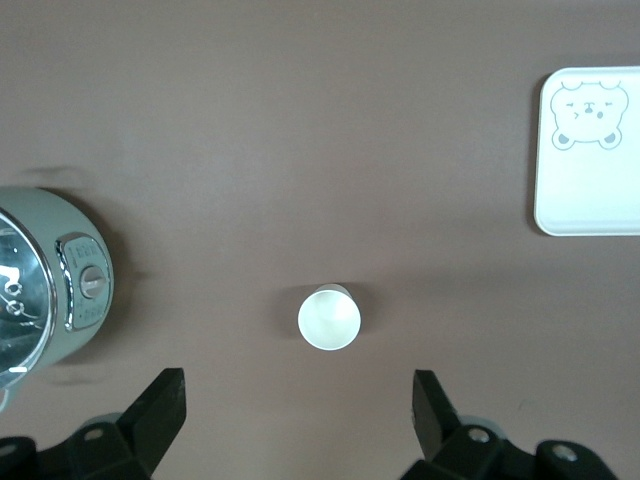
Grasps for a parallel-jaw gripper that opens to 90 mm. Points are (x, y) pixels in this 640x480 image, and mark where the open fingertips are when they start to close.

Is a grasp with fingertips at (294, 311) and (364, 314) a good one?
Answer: Yes

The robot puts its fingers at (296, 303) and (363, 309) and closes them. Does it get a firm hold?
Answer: Yes

